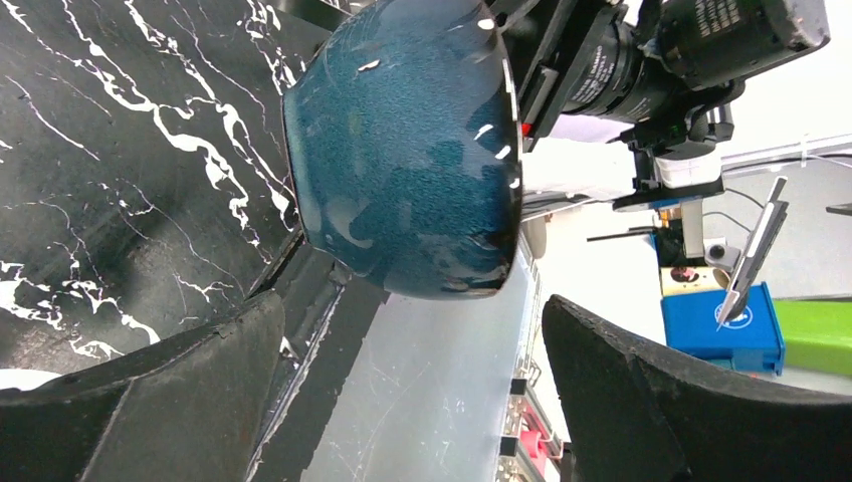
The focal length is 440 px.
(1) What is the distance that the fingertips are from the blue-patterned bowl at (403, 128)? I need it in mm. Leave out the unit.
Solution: 57
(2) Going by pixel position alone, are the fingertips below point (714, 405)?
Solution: no
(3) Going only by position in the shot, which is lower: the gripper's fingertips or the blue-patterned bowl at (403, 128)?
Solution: the gripper's fingertips
